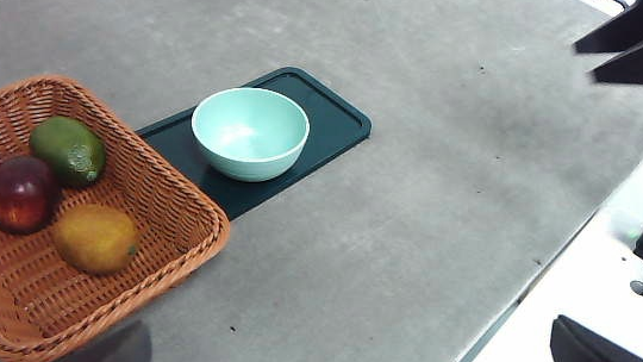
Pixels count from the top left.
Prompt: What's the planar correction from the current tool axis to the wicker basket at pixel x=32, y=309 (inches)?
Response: left by 10.3, down by 6.5

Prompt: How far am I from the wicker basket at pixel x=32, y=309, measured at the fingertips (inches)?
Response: 16.5

